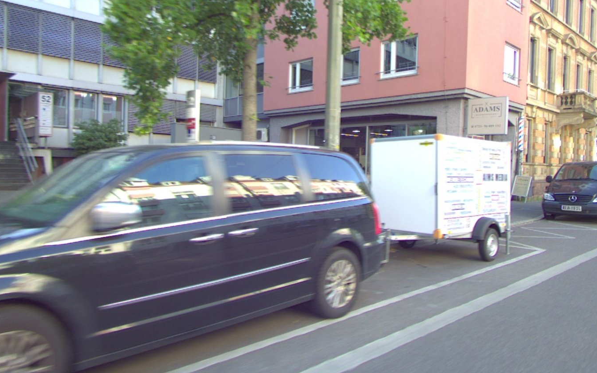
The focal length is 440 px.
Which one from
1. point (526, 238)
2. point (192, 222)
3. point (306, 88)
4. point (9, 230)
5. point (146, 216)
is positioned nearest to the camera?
point (9, 230)

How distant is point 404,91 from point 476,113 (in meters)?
2.83

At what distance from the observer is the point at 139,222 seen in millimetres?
2997

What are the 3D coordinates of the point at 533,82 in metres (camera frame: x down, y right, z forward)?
(-4.60, 10.65, 20.92)

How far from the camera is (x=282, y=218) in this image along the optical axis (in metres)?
3.92

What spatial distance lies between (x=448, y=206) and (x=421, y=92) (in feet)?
35.8

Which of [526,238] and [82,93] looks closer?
[526,238]

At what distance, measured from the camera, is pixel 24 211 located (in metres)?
3.01

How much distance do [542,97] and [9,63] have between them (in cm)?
2496

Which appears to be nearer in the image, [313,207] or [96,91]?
[313,207]

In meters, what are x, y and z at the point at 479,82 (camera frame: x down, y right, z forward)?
(-3.68, 6.58, 16.55)

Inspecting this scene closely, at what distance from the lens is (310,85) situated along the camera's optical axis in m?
21.3

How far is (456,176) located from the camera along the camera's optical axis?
23.9 ft

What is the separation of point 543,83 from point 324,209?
70.9 ft

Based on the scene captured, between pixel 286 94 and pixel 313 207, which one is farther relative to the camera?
pixel 286 94

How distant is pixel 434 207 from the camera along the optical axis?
7116mm

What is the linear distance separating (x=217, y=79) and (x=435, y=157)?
2173cm

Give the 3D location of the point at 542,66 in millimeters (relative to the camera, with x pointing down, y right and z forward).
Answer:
(-5505, 11545, 21770)

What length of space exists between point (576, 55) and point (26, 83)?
94.0 feet

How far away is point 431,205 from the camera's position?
7158mm

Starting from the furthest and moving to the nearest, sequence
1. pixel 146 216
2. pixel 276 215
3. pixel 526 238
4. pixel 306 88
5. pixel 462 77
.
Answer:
pixel 306 88 > pixel 462 77 > pixel 526 238 > pixel 276 215 > pixel 146 216

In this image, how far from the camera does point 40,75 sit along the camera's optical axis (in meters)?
19.5

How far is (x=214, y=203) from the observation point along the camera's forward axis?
3509 mm
